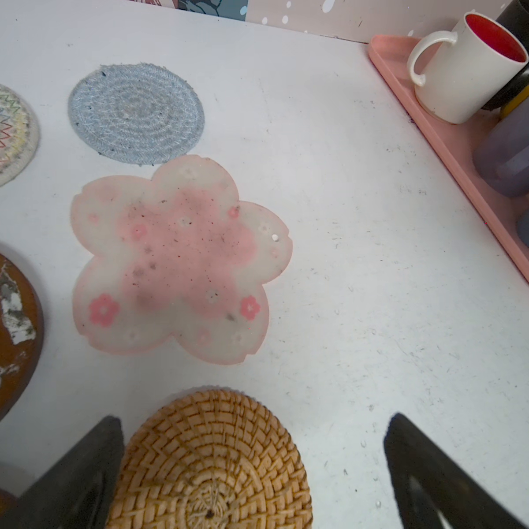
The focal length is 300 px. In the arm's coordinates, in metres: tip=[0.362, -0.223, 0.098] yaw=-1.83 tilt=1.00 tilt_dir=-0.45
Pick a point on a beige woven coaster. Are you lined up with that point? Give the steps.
Beige woven coaster: at (214, 471)
Spot straight below the gripper: (208, 433)
Gap right in the image ≈ 0.004 m
Gap up in the image ≈ -0.016 m
Image right, in the arm's axes = (cos(yaw), sin(yaw)) = (cos(-1.83), sin(-1.83)) = (-0.256, -0.967)
Image up, in the arm's axes = (-sin(yaw), cos(yaw)) = (0.967, -0.256)
Move = gap right × image right + gap up × image up = 0.004 × (-0.256, -0.967) + (-0.016) × (0.967, -0.256) = (-0.016, 0.000) m
Target = tip + move = (0.362, -0.223) + (-0.016, 0.000) = (0.346, -0.223) m
Length of the move = √((-0.016)² + 0.000²) = 0.016 m
Lined up (within 0.02 m)? 0.016 < 0.02, so yes
